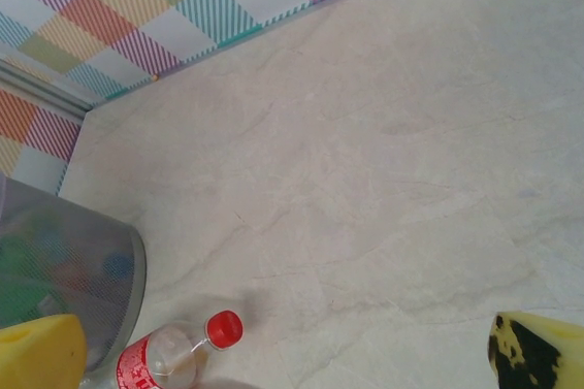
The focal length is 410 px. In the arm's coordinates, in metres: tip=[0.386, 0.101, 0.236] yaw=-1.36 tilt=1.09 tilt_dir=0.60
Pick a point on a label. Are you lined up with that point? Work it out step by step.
Label: at (136, 384)
Spot straight below the gripper: (497, 376)
Gap right in the picture ≈ -0.294 m
Gap up in the picture ≈ 0.003 m
Picture right, in the arm's axes = (cos(yaw), sin(yaw)) = (cos(-1.36), sin(-1.36)) = (0.209, -0.978)
Picture up, in the arm's axes = (-sin(yaw), cos(yaw)) = (0.978, 0.209)
Move = gap right × picture right + gap up × picture up = -0.294 × (0.209, -0.978) + 0.003 × (0.978, 0.209) = (-0.059, 0.288) m
Target = tip + move = (0.386, 0.101) + (-0.059, 0.288) = (0.327, 0.389) m
Length of the move = √((-0.059)² + 0.288²) = 0.294 m
Lined up (within 0.02 m)? 0.294 ≥ 0.02, so no
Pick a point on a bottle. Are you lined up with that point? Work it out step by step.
Bottle: at (162, 365)
Spot straight below the gripper: (497, 376)
Gap right in the picture ≈ -0.268 m
Gap up in the picture ≈ 0.018 m
Picture right, in the arm's axes = (cos(yaw), sin(yaw)) = (cos(-1.36), sin(-1.36)) = (0.209, -0.978)
Picture up, in the arm's axes = (-sin(yaw), cos(yaw)) = (0.978, 0.209)
Move = gap right × picture right + gap up × picture up = -0.268 × (0.209, -0.978) + 0.018 × (0.978, 0.209) = (-0.038, 0.266) m
Target = tip + move = (0.386, 0.101) + (-0.038, 0.266) = (0.348, 0.367) m
Length of the move = √((-0.038)² + 0.266²) = 0.269 m
Lined up (within 0.02 m)? 0.269 ≥ 0.02, so no
